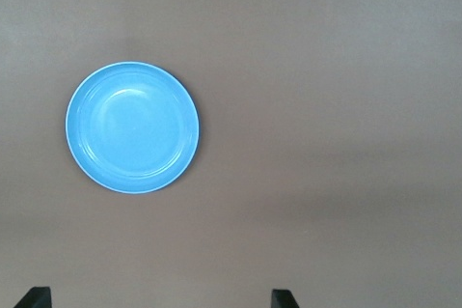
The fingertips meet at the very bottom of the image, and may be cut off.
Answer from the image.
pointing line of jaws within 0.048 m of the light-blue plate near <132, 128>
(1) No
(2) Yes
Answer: 1
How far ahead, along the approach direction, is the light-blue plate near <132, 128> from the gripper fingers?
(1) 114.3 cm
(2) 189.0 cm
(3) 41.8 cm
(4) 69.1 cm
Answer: 3
